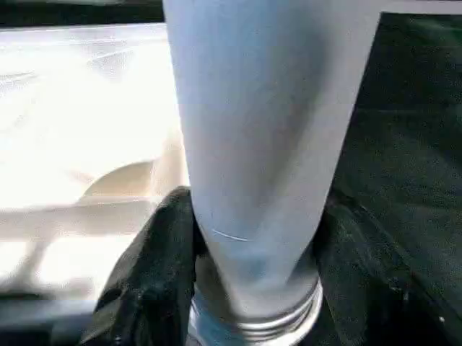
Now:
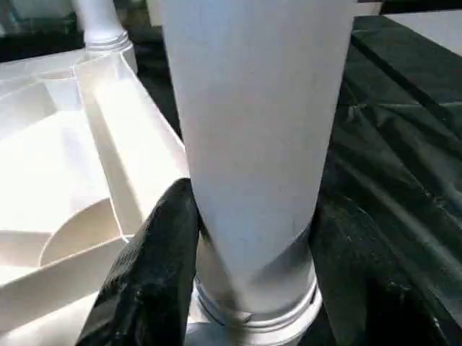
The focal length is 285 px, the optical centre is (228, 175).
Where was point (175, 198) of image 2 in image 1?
on the gripper
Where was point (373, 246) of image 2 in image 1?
on the gripper
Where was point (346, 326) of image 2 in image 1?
on the gripper
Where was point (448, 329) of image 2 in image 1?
on the gripper
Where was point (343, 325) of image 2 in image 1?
on the gripper
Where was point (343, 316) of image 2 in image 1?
on the gripper
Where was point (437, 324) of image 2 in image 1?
on the gripper
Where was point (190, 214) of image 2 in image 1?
on the gripper
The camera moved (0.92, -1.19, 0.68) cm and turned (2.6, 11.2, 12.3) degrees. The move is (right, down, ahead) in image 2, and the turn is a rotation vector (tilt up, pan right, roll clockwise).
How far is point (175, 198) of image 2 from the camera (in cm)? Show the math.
Match in image 1: it moves with the camera, so can't triangulate
Depth ~ 7.6 cm
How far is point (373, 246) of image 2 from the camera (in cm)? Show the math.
Match in image 1: it moves with the camera, so can't triangulate
Depth ~ 6.2 cm
